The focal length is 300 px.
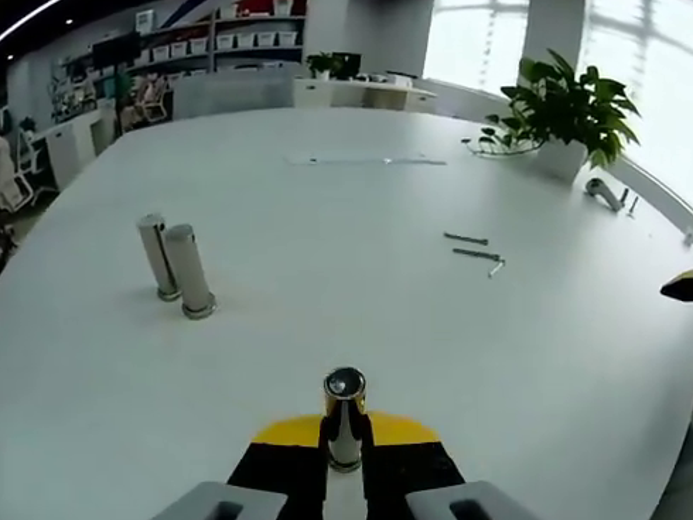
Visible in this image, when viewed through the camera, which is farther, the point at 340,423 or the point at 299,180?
the point at 299,180

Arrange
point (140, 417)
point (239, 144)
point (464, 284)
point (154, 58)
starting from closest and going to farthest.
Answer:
1. point (140, 417)
2. point (464, 284)
3. point (239, 144)
4. point (154, 58)

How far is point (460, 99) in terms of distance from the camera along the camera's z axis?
296.5cm

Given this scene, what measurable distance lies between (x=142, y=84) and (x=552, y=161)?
4486 mm

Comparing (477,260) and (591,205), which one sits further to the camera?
(591,205)

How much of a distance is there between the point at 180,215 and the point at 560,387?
393 millimetres

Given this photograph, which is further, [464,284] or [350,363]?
[464,284]

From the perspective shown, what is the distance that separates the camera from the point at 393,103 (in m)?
2.990

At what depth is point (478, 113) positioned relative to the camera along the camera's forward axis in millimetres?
2786

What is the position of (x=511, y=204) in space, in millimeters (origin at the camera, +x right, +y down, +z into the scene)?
(257, -92, 416)

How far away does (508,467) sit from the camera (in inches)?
4.74

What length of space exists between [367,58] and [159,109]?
3.451 m

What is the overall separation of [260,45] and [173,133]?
4443 mm

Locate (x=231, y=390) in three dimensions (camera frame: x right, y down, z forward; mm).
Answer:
(-65, 73, 149)

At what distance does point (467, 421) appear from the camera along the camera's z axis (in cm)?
14.5

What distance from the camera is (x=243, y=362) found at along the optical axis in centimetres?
16.5

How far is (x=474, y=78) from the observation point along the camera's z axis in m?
2.769

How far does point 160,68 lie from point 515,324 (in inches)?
208.90

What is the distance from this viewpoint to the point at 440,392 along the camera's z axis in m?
0.161

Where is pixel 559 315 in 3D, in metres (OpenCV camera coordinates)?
(0.198, 0.047, 0.224)

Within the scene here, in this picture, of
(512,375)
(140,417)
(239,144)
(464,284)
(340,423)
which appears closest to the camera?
(340,423)

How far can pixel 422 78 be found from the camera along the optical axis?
352.9 cm

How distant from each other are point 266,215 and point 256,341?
0.162m
